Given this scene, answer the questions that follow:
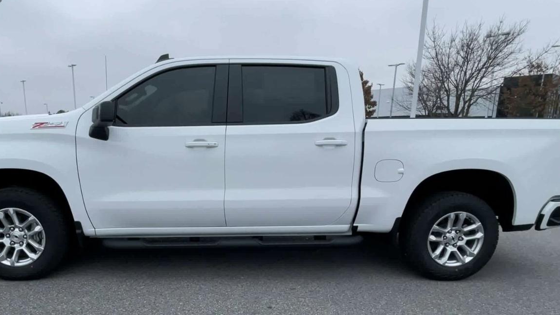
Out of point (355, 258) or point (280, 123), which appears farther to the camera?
point (355, 258)

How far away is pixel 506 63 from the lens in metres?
17.5

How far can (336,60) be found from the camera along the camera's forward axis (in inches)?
147

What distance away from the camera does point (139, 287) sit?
10.8 ft

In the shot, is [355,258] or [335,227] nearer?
[335,227]

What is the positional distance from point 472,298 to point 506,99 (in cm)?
1818

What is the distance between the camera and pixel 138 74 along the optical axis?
338 centimetres

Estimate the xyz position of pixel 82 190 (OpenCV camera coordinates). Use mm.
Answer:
(-1704, 279, 3217)

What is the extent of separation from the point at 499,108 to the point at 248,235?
807 inches

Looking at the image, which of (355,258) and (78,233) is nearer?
(78,233)

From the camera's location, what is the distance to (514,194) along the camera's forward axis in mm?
3671

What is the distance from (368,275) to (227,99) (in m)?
2.12

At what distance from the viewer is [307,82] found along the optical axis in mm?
3616

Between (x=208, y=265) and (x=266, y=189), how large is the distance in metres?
1.12

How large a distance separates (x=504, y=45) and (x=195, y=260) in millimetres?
17541

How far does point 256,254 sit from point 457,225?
199 centimetres

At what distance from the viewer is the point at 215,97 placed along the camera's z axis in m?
3.45

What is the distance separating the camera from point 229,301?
310cm

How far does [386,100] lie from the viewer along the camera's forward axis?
45627 millimetres

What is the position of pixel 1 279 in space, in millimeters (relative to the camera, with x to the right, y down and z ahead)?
(-2540, 1107, 3309)

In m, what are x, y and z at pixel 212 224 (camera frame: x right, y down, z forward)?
(-0.61, 0.60, 3.41)
